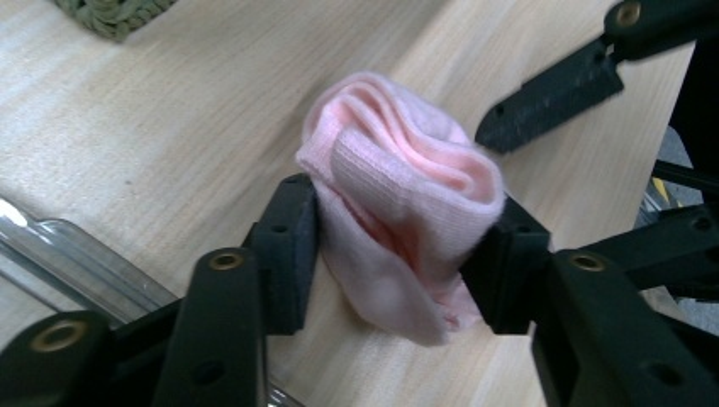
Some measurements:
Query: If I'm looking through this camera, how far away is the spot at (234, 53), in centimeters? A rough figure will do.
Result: 11 cm
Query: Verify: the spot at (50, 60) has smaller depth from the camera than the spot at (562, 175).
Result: yes
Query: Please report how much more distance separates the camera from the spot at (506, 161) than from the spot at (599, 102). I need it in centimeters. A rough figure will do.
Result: 4 cm
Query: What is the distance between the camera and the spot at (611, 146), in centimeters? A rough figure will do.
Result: 17 cm
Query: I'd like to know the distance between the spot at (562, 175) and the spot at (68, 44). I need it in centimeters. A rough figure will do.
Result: 18 cm
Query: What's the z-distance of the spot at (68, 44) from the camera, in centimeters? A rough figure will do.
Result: 9 cm
